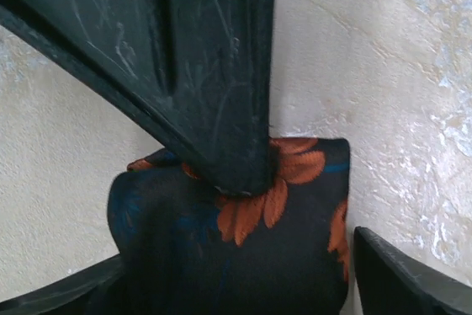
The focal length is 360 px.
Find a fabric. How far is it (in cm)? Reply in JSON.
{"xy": [236, 261], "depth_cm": 9.4}
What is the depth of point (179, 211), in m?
0.096
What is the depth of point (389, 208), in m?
0.158
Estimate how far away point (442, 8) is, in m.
0.165
